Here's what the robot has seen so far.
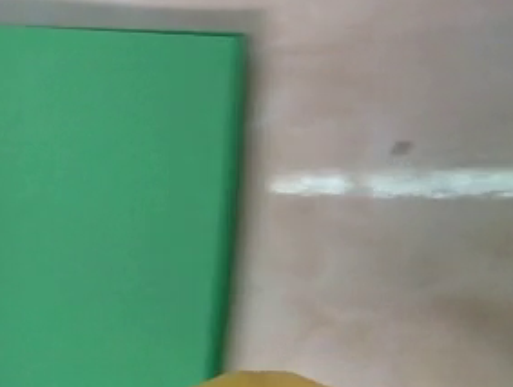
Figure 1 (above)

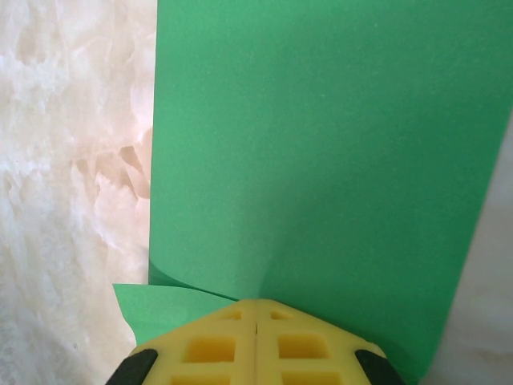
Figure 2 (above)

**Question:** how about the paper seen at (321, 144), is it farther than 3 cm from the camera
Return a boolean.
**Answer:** True

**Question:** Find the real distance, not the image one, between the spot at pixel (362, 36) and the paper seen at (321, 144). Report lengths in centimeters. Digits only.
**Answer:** 2.5

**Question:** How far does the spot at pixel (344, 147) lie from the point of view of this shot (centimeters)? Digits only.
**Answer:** 7.3

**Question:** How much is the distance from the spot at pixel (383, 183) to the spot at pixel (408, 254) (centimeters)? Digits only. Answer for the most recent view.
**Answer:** 1.6

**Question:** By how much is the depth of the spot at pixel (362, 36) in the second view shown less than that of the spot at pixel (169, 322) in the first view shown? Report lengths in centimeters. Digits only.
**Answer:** 7.1

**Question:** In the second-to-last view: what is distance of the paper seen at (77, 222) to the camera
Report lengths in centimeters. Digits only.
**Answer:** 15.2

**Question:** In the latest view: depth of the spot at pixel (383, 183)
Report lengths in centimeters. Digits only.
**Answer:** 6.9

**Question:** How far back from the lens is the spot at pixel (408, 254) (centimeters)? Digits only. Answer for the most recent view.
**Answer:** 6.8

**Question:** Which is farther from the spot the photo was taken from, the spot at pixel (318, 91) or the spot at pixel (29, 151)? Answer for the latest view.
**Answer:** spot at pixel (29, 151)

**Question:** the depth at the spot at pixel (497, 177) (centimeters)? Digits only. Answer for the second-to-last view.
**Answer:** 10.4

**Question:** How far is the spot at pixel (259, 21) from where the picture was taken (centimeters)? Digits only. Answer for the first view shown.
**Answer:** 12.3

